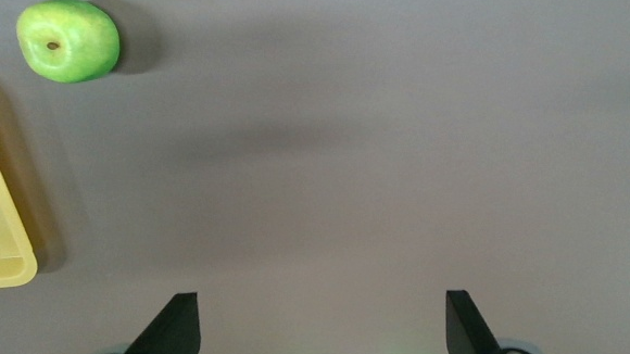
> How far should I advance the hand so its fingertips are level with the apple? Write numbers in words.
Two hundred thirty-one millimetres.
> Does aligning the hand with the apple involve moving right? Return a boolean.
False
> Vertical misalignment, gripper frame, to the apple: how much and which way? Write numbers in words.
One hundred thirty-four millimetres up.
